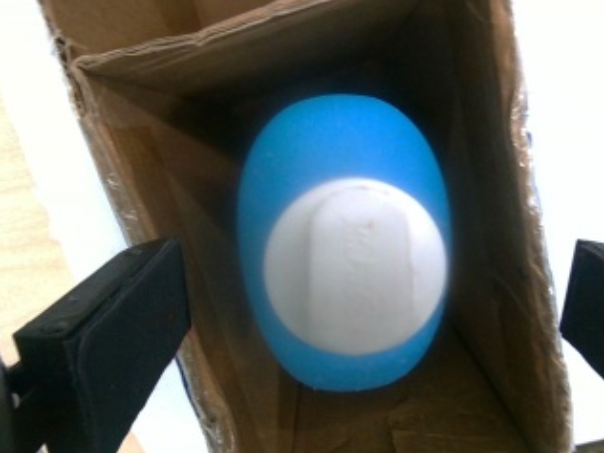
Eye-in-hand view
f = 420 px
1. Depth to the spot at (x=184, y=109), please. (Unit: millimetres)
162
2. Less than 200 mm from the camera: is that where the spot at (x=402, y=136) is?
yep
3. Does the camera see the spot at (x=144, y=220) at a greater distance than the spot at (x=541, y=184)?
nope
4. Compute the depth of the spot at (x=161, y=163) in camera coordinates. (Unit: millimetres)
128
5. How far is the spot at (x=570, y=408) to the spot at (x=161, y=163) in millimetres?
134
6. need distance the spot at (x=541, y=184) to the spot at (x=144, y=220)
(Unit: millimetres)
247
